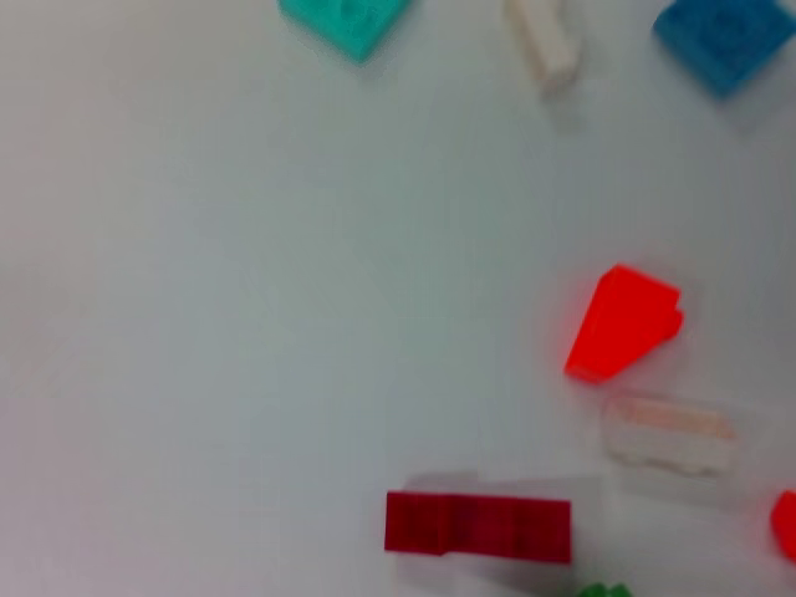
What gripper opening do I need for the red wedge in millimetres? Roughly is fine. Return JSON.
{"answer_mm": 20}

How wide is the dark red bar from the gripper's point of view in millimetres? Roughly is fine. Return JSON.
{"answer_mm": 15}

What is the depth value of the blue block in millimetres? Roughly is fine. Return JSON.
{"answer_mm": 227}

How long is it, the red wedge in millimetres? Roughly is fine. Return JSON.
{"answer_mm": 30}

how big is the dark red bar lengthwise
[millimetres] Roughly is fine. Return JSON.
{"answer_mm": 48}

